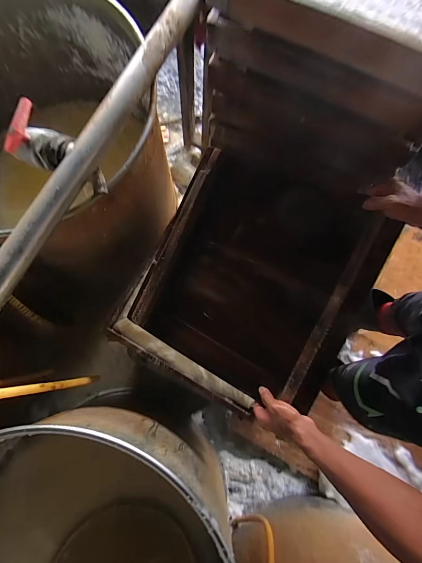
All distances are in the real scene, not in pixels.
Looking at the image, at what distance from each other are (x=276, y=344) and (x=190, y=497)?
1.117ft

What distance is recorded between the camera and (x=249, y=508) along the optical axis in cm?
120.1

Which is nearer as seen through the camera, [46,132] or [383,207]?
[383,207]

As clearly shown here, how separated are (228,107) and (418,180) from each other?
130.9cm

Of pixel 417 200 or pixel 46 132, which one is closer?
pixel 417 200

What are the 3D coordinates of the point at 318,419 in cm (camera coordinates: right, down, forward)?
(45.9, 59.1, 129.2)

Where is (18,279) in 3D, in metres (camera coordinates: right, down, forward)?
(-0.408, -0.004, 0.639)

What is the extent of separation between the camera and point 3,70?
110.4cm

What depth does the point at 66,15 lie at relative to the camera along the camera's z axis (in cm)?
97.6

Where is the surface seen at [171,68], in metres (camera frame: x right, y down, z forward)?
(-0.222, -1.197, 1.698)

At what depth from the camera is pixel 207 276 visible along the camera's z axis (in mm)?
685

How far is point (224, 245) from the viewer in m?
0.698

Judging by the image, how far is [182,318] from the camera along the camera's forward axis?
2.284 ft

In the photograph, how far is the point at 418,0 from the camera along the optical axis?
560 millimetres

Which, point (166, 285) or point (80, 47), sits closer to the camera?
point (166, 285)

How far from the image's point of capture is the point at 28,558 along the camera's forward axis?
0.968 meters

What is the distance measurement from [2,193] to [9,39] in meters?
0.539

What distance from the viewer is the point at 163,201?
114.8 cm

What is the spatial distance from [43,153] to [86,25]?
59.7 centimetres

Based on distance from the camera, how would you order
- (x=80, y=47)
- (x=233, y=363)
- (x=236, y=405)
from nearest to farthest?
1. (x=233, y=363)
2. (x=236, y=405)
3. (x=80, y=47)

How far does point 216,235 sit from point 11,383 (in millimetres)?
913

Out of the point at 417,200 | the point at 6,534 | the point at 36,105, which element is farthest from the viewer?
the point at 36,105

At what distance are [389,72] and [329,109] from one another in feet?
0.420
